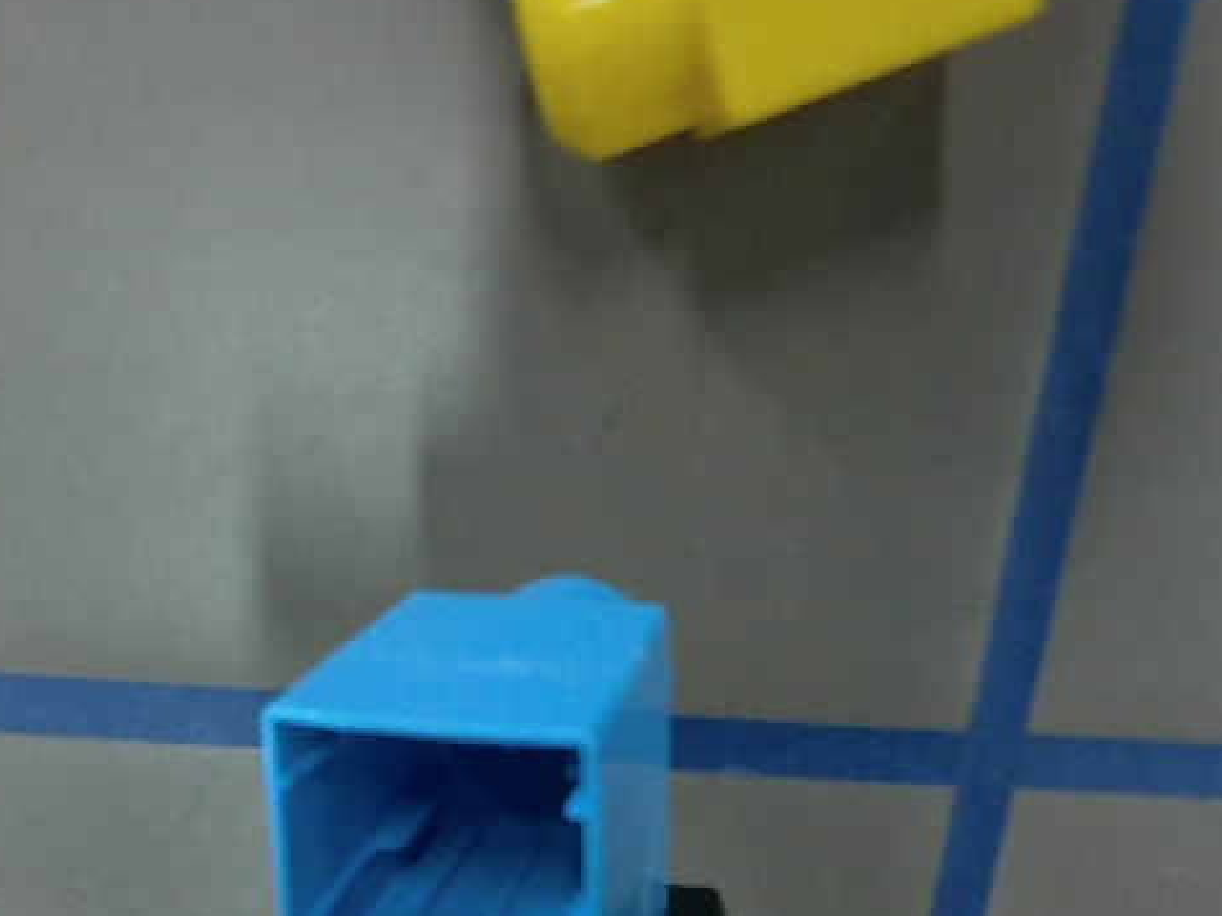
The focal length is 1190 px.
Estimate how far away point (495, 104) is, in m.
0.167
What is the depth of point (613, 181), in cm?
17.1
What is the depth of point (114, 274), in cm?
17.0
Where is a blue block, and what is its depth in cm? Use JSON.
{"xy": [469, 768], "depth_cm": 15.8}
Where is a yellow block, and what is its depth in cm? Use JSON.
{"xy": [675, 16], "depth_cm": 14.1}
